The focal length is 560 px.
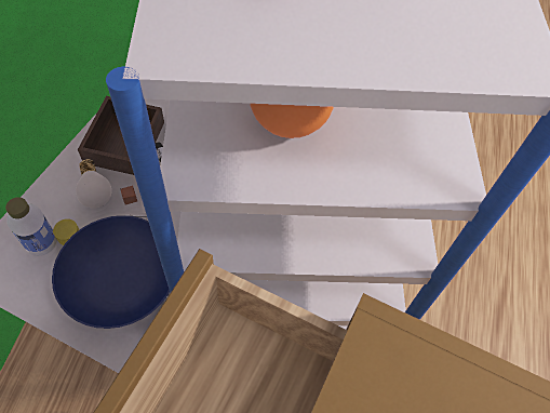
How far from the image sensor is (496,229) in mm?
990

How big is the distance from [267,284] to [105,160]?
426 millimetres

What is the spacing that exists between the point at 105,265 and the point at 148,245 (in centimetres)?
7.5

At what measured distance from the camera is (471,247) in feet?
1.678

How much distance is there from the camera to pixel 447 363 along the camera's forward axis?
0.388m

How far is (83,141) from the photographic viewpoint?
99.2cm

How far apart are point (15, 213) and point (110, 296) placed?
0.626 ft

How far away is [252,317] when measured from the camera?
48.2 centimetres

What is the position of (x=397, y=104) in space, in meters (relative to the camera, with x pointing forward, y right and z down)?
(0.358, 0.079, -0.066)

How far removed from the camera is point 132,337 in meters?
0.862

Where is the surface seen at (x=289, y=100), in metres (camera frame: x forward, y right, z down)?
(0.355, 0.009, -0.068)

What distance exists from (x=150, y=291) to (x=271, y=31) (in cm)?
61.5

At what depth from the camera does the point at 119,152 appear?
1031 mm

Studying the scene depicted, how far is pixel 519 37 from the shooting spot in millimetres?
376

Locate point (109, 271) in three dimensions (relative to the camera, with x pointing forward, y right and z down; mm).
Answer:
(911, -268, 106)

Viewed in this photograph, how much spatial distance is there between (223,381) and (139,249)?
1.657ft

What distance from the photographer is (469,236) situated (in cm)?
50.0
